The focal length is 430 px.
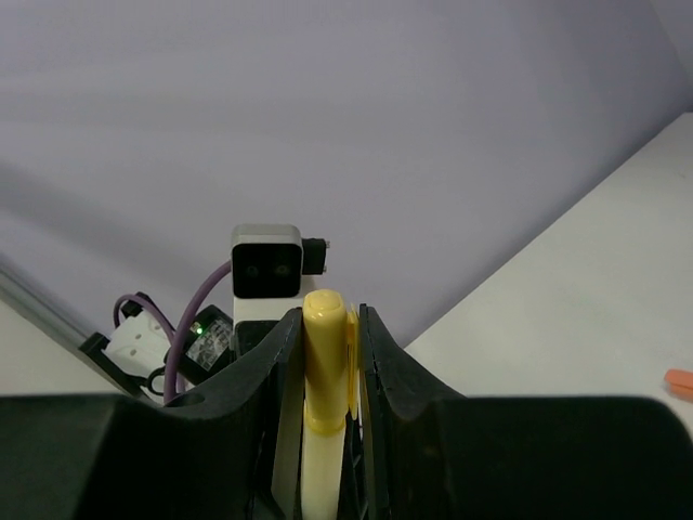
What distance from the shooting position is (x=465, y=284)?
754mm

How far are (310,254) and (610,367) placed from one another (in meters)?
0.363

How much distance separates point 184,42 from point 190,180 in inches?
7.59

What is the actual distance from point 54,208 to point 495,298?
0.699 m

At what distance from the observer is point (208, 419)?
2.06 inches

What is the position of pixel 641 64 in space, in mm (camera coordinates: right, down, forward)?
(456, -309, 658)

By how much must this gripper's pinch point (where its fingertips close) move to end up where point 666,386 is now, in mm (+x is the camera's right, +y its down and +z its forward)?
(298, 94, 240)

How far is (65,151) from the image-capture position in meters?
0.627

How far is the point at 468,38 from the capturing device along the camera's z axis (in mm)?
629

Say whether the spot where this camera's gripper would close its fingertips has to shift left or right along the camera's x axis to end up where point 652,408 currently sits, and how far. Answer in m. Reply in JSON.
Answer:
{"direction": "right", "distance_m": 0.029}

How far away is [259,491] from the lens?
0.076 meters

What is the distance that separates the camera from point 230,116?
2.079 ft

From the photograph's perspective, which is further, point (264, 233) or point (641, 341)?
point (641, 341)

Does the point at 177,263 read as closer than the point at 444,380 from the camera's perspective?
No

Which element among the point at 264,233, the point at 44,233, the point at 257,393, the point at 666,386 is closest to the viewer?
the point at 257,393

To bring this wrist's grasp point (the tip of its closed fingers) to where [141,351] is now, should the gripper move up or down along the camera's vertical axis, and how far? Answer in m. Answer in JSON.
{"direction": "down", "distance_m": 0.074}

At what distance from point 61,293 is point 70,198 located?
0.534ft

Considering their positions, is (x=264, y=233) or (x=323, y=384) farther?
(x=264, y=233)

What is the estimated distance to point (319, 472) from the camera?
15.6 centimetres

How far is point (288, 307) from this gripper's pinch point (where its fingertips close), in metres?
0.121

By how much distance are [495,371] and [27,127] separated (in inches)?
29.10

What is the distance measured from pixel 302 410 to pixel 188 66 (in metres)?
0.608

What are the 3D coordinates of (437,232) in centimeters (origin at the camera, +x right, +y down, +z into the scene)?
(15.0, -5.2, 72.1)

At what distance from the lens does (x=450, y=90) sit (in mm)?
651

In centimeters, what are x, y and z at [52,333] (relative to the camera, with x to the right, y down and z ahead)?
(-48.5, 11.4, 69.3)

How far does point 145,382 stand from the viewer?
0.463 metres

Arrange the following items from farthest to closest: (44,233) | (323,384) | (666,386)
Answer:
(44,233) > (666,386) > (323,384)
